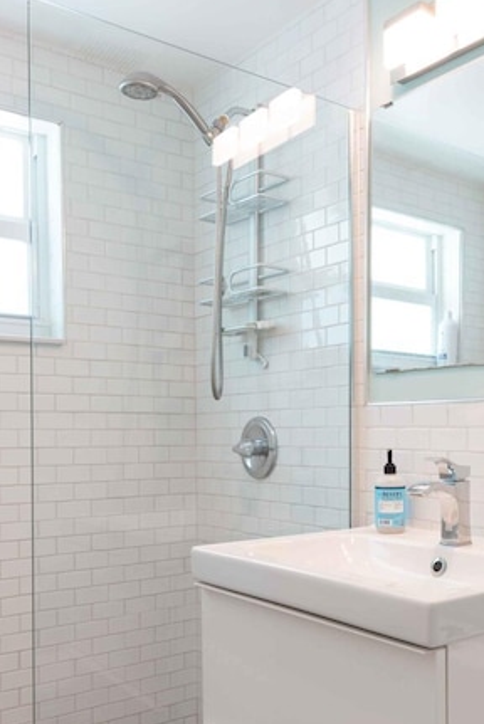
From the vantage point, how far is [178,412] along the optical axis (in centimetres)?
199

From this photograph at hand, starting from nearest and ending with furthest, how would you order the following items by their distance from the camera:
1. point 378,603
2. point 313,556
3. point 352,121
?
point 378,603 → point 313,556 → point 352,121

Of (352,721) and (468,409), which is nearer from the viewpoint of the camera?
(352,721)

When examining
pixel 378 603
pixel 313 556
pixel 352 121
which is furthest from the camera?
pixel 352 121

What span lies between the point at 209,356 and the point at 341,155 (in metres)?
0.69

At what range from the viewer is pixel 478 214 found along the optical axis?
183 cm

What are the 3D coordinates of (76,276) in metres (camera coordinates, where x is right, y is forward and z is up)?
(-0.39, 1.95, 0.20)

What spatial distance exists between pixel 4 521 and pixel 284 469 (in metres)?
0.95

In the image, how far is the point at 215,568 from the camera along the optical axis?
157 cm

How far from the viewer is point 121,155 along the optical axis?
6.29ft

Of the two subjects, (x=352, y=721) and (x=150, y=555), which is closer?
(x=352, y=721)

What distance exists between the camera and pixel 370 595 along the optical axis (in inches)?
47.8

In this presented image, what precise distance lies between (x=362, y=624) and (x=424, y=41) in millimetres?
1453

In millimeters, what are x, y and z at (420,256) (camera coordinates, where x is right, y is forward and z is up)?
(452, 1967, 258)

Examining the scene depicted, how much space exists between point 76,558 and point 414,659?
2.99 feet

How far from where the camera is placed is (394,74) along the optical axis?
2.08 metres

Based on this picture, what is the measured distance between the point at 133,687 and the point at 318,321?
107 cm

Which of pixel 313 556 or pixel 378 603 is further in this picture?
pixel 313 556

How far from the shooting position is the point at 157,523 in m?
1.93

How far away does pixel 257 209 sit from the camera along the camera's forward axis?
6.99ft

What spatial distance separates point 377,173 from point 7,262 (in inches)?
48.1

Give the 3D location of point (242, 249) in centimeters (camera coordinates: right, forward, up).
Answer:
(1, 210, 29)

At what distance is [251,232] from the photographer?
2111 millimetres
